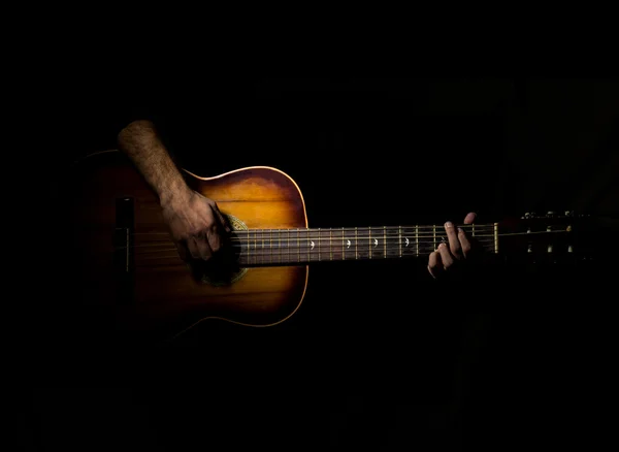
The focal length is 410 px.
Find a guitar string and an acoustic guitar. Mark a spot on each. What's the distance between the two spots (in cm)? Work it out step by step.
Guitar string: pixel (334, 240), depth ≈ 74.5 cm
Acoustic guitar: pixel (256, 246), depth ≈ 73.2 cm
Gap in the image plane ≈ 14.0 cm
Depth gap = 74.5 - 73.2 = 1.3 cm
Total distance = sqrt(gap in the image plane^2 + depth gap^2) = sqrt(14.0^2 + 1.3^2) = 14.1 cm
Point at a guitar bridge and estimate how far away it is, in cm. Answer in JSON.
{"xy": [124, 248], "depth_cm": 72.0}
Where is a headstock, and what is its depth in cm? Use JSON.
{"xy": [551, 237], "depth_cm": 72.5}
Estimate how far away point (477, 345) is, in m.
0.85
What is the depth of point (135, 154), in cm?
72.1
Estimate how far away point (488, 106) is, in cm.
91.6
